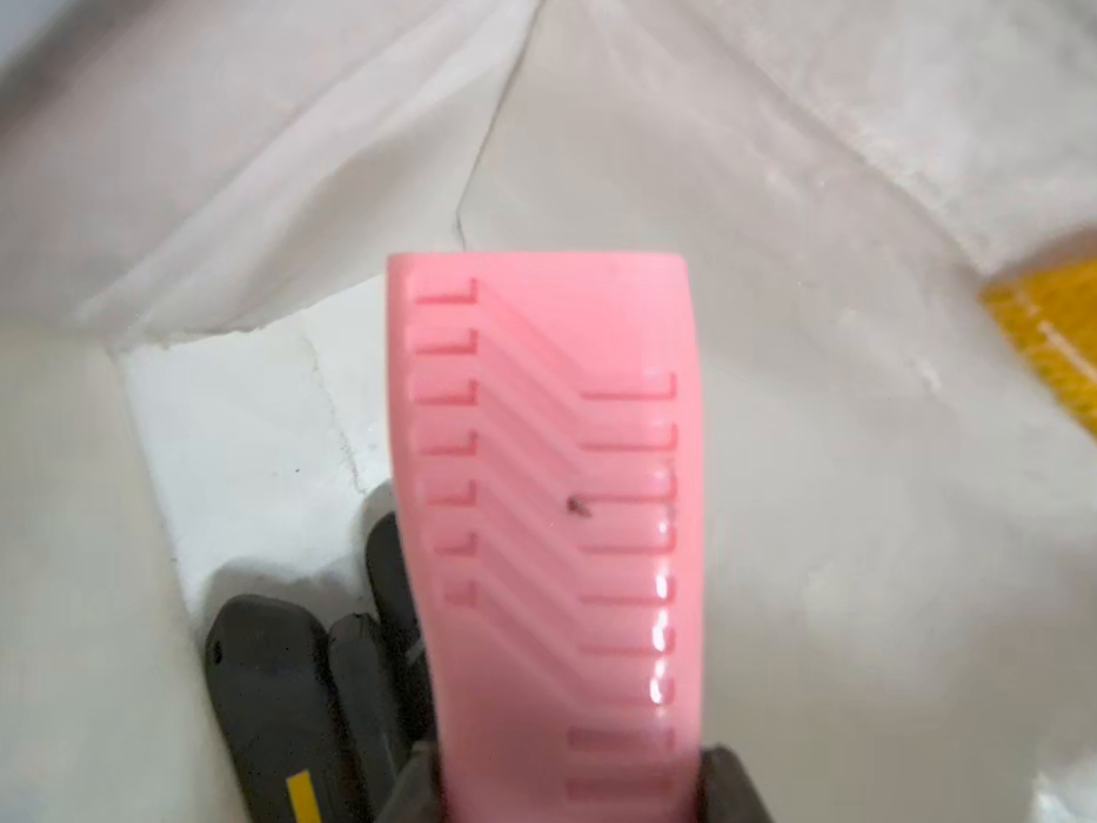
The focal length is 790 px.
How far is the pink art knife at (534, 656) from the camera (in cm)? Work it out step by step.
Physical size ≈ 2.8 cm
Opposite edges: (427, 658), (702, 655)
Size in the image = √((702 - 427)² + (658 - 655)²) = 275 px
Depth = focal length × physical size / size in the image = 790 × 2.8 / 275 = 8.0 cm
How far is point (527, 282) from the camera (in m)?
0.081
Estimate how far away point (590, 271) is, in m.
0.081
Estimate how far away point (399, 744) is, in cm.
24.2
